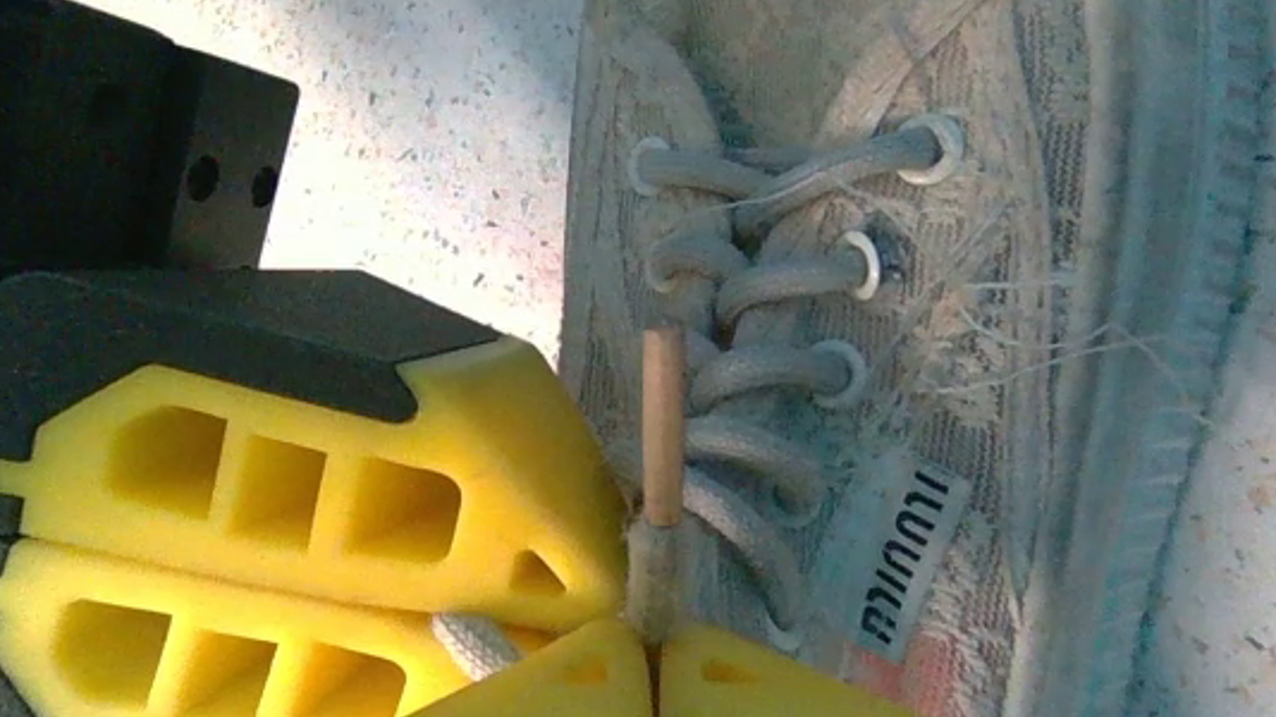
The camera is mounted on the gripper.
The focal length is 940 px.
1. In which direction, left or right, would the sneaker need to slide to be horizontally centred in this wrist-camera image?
Left
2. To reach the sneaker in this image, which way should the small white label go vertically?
Up
